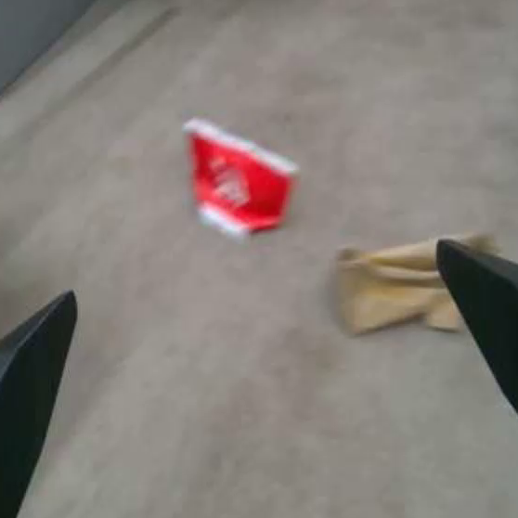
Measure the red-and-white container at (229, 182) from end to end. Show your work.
Real span: about 14.1 cm
Edges: (193, 166), (285, 209)
Span in the image = sqrt((285 - 193)^2 + (209 - 166)^2) = 102 px
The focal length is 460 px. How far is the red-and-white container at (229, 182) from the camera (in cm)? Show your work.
Depth = focal length * real span / span in the image = 460 * 14.1 / 102 = 63.6 cm
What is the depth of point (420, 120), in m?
0.744
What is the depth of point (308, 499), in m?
0.411
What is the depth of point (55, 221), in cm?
67.9
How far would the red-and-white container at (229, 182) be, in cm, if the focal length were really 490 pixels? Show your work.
Depth = focal length * real span / span in the image = 490 * 14.1 / 102 = 67.7 cm
